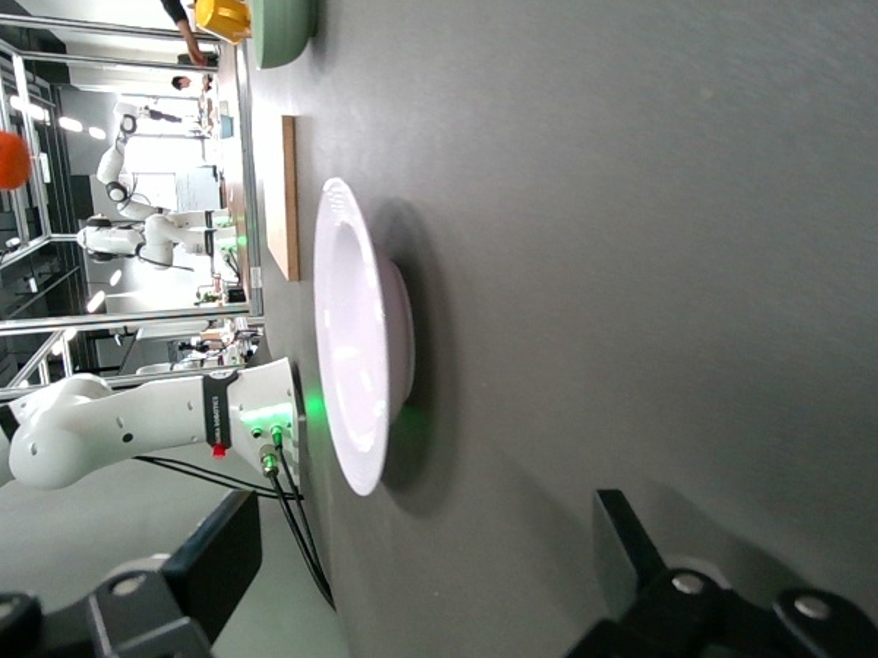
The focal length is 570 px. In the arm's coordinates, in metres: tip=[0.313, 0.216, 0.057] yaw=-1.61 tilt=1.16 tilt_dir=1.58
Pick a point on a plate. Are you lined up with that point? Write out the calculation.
Plate: pixel (362, 366)
Spot straight below the gripper: (602, 471)
Gap right in the picture ~ -0.268 m
Gap up in the picture ~ -0.027 m, after correcting for the viewing angle (in raw pixels, the point is above the landing spot)
Picture right, in the arm's axes = (cos(yaw), sin(yaw)) = (cos(-1.61), sin(-1.61)) = (-0.039, -0.999)
Picture up, in the arm's axes = (-sin(yaw), cos(yaw)) = (0.999, -0.039)
Move = gap right * picture right + gap up * picture up = -0.268 * (-0.039, -0.999) + (-0.027) * (0.999, -0.039) = (-0.017, 0.269) m
Target = tip + move = (0.313, 0.216) + (-0.017, 0.269) = (0.296, 0.485) m
Distance to move = sqrt((-0.017)**2 + 0.269**2) = 0.270 m
Lined up (within 0.02 m)? 0.270 >= 0.02, so no
